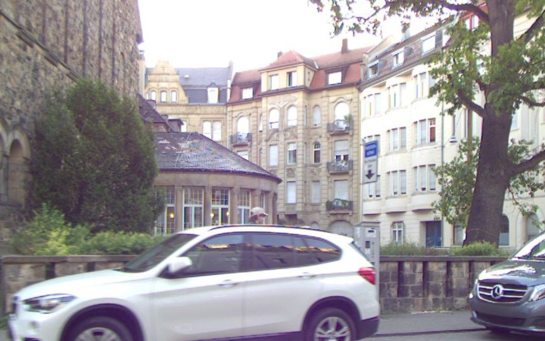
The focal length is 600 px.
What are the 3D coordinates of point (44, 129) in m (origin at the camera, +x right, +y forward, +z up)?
(-5.93, 15.65, 1.02)

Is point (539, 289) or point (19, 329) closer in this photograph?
point (19, 329)

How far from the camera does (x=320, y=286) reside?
695 cm

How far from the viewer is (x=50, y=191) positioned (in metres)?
15.7

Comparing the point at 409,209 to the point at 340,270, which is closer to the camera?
the point at 340,270

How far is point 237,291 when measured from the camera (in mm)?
6495

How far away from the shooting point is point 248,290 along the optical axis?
6569 millimetres

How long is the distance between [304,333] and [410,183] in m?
43.0

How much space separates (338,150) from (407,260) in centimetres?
4664

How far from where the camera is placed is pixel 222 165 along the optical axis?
31551 mm

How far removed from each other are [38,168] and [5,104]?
1918mm

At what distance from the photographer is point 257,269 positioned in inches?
264

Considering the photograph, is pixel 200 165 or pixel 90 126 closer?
pixel 90 126

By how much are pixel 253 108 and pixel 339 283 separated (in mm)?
57629

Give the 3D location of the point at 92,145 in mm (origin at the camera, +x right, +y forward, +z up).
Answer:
(-4911, 16431, 646)

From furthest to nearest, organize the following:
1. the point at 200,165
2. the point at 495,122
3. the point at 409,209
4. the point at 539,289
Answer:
the point at 409,209 → the point at 200,165 → the point at 495,122 → the point at 539,289

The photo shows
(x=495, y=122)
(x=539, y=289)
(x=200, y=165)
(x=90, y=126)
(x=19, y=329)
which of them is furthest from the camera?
(x=200, y=165)

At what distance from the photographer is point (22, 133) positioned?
16.1 m

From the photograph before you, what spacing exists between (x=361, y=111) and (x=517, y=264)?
4763 centimetres

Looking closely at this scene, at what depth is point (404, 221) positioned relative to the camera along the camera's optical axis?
4948 centimetres

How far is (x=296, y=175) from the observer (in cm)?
5899

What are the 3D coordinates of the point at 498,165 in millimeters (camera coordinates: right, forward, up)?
(7011, 18858, 138)

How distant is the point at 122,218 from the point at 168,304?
10572 millimetres
